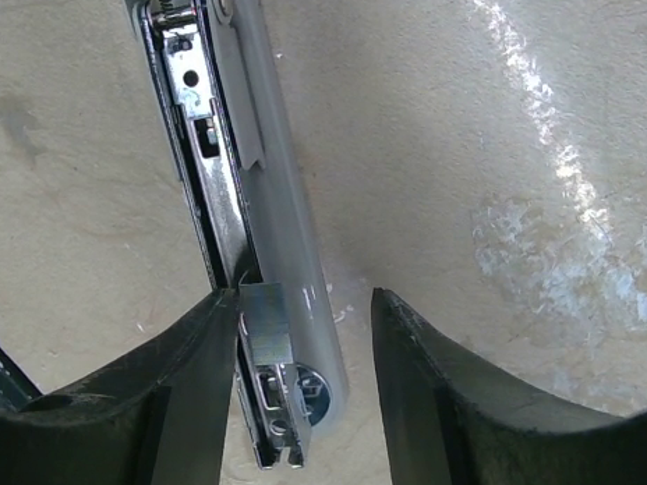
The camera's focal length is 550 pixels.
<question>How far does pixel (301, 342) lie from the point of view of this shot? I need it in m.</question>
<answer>0.176</answer>
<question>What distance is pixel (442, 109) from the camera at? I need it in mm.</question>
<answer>159</answer>
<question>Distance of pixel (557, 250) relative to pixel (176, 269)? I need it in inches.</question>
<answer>4.9</answer>
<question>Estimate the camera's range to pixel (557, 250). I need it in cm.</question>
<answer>17.0</answer>
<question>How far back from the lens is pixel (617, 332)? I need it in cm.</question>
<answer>17.8</answer>
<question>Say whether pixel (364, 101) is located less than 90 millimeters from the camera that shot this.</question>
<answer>no</answer>
